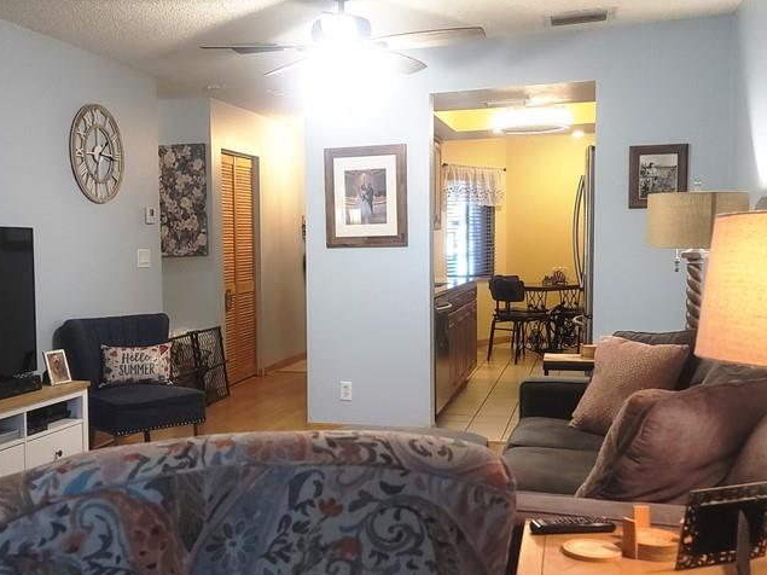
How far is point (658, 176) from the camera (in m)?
5.037
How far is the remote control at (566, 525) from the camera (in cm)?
187.2
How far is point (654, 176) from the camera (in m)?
5.037
